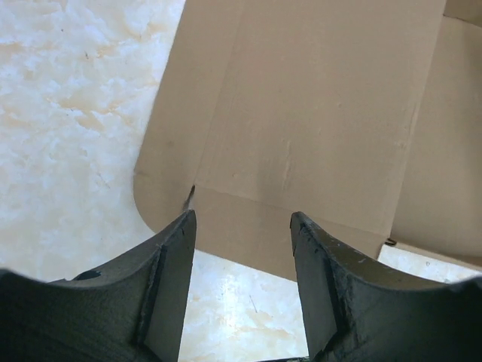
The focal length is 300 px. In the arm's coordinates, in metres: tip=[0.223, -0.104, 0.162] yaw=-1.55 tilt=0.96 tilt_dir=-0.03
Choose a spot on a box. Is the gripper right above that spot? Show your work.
Box: at (288, 101)
Spot straight below the gripper: (238, 213)
Gap right in the picture: about 0.048 m
Gap up in the picture: about 0.107 m
Picture right, in the arm's axes = (cos(yaw), sin(yaw)) = (cos(-1.55), sin(-1.55)) = (0.021, -1.000)
Picture up, in the arm's axes = (-sin(yaw), cos(yaw)) = (1.000, 0.021)
Move = gap right * picture right + gap up * picture up = 0.048 * (0.021, -1.000) + 0.107 * (1.000, 0.021) = (0.108, -0.046) m
Goal = tip + move = (0.223, -0.104) + (0.108, -0.046) = (0.331, -0.150) m
Distance to move = sqrt(0.108^2 + (-0.046)^2) = 0.117 m
Lined up (within 0.02 m)? 0.117 >= 0.02, so no
